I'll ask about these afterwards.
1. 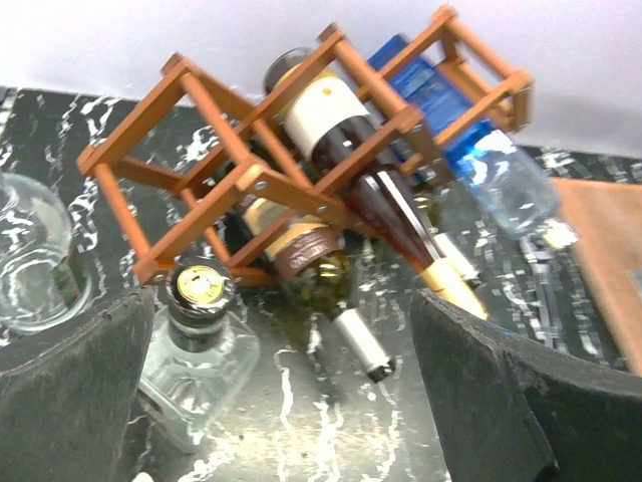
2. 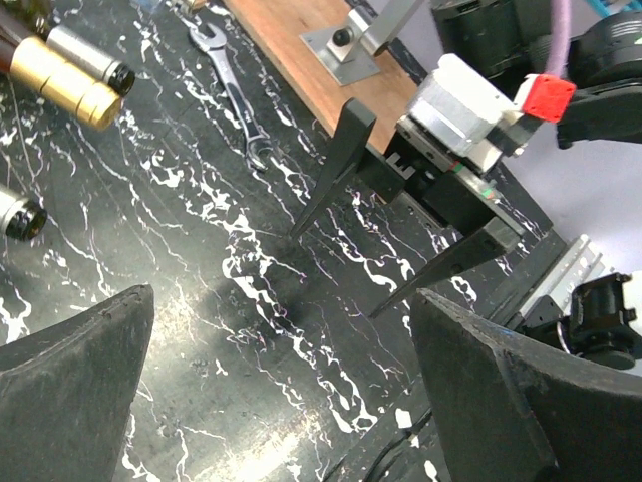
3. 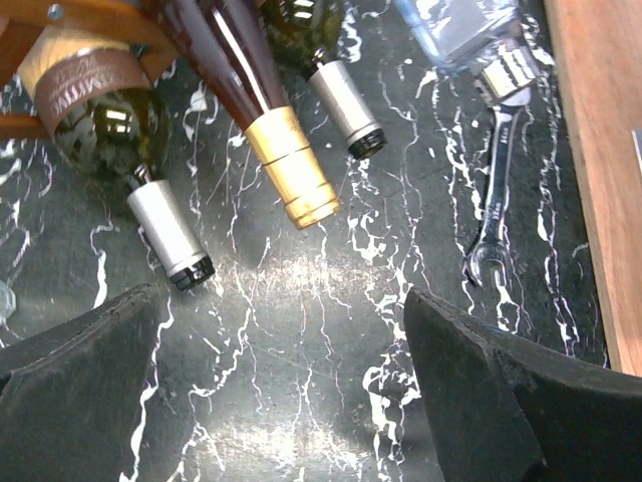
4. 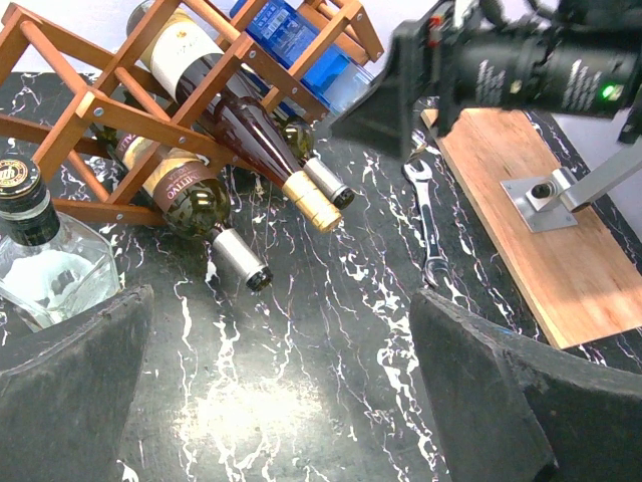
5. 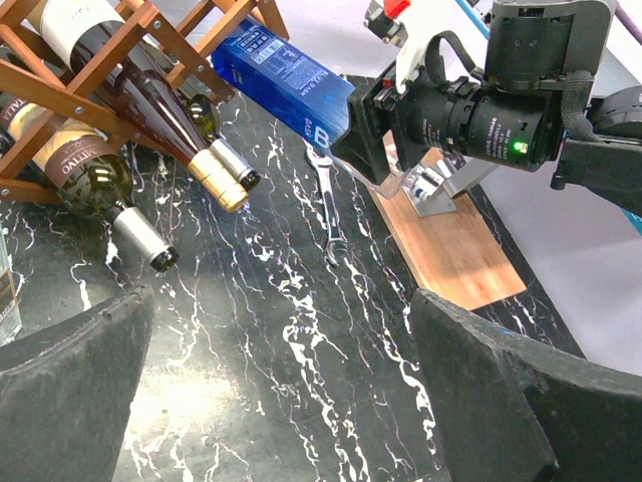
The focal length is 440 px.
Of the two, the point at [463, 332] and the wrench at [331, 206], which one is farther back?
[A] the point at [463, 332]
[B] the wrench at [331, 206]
[B] the wrench at [331, 206]
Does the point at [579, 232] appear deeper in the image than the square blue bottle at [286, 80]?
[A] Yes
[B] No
[A] Yes
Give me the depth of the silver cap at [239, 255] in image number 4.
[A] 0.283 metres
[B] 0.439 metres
[B] 0.439 metres
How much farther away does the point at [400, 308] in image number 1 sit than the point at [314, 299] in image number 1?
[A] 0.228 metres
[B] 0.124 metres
[B] 0.124 metres
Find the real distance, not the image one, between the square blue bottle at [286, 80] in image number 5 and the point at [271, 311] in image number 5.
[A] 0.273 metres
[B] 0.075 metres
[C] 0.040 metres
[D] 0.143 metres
[A] 0.273 metres
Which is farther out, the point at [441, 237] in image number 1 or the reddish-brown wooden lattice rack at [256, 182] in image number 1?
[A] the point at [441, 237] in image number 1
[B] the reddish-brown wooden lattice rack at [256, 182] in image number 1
[A] the point at [441, 237] in image number 1
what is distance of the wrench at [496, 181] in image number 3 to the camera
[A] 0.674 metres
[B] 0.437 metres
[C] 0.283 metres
[B] 0.437 metres
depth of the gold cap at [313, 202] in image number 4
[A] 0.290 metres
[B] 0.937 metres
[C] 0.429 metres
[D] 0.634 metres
[C] 0.429 metres
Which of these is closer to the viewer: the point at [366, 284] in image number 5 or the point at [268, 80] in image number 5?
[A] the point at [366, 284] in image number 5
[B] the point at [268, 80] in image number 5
[B] the point at [268, 80] in image number 5
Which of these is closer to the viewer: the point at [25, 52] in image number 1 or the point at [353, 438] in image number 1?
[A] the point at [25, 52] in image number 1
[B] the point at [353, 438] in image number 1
[B] the point at [353, 438] in image number 1
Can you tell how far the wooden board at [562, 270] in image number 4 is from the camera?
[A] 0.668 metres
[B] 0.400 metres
[A] 0.668 metres
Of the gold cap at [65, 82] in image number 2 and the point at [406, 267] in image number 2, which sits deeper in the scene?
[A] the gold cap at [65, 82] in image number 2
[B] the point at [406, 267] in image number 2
[B] the point at [406, 267] in image number 2
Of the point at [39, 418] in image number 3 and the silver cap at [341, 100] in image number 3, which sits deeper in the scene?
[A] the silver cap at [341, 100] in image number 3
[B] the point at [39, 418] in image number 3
[A] the silver cap at [341, 100] in image number 3
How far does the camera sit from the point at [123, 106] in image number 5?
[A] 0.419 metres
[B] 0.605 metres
[A] 0.419 metres
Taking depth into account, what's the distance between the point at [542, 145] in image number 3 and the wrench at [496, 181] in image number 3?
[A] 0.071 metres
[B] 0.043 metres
[A] 0.071 metres
